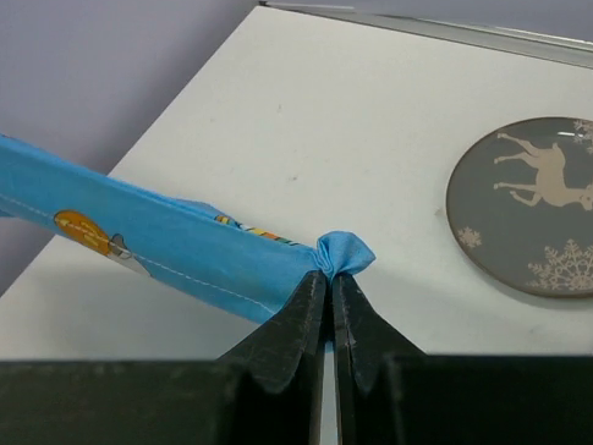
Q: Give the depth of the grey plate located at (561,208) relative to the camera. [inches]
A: ~18.5in
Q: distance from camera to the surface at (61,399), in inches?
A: ~1.3in
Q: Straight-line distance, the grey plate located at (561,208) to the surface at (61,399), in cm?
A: ~52.3cm
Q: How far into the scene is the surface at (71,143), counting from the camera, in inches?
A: ~28.4in
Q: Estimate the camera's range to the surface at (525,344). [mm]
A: ~425mm
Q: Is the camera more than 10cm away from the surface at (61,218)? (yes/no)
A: Yes
